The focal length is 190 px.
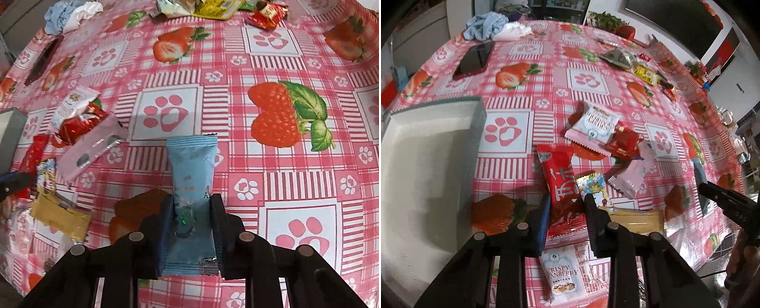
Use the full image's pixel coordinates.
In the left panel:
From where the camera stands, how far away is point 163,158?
0.577 ft

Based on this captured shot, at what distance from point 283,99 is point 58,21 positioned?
0.595 meters

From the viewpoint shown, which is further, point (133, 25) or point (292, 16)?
point (133, 25)

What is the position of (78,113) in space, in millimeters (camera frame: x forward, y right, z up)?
(205, -135, 48)

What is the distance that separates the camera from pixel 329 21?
0.649 ft

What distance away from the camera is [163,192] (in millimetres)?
163

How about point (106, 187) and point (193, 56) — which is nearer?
point (106, 187)

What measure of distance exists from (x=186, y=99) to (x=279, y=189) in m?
0.126

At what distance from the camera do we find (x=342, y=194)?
0.419ft

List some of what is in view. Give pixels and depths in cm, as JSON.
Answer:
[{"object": "blue packet", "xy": [193, 167], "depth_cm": 12.9}]

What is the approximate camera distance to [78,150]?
7.18 inches

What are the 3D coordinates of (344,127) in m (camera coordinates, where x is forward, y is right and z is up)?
(0.148, 0.155, 0.026)

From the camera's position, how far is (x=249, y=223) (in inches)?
5.51

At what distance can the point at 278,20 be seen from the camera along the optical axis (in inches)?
8.50

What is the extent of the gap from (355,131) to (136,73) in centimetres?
26.5

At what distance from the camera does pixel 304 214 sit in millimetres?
132

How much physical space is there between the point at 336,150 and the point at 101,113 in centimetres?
24.6

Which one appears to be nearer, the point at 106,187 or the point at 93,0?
the point at 106,187
